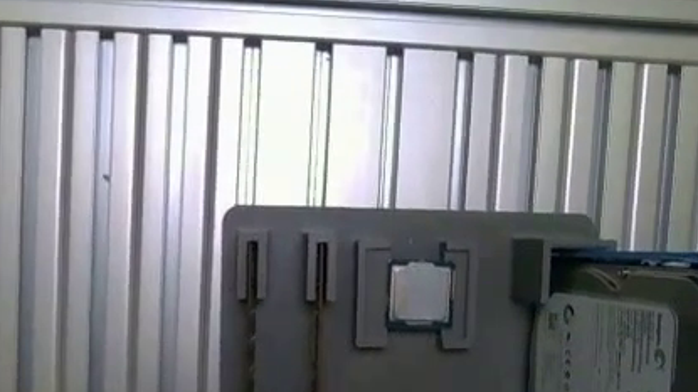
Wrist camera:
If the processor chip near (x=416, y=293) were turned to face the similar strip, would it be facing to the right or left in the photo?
Left

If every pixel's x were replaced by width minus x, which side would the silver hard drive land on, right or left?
Left

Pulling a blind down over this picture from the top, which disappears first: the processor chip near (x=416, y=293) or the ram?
The processor chip

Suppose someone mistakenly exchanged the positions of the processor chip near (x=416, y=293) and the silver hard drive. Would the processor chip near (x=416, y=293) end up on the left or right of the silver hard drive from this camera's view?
Right

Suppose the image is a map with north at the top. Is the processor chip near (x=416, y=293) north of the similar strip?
Yes

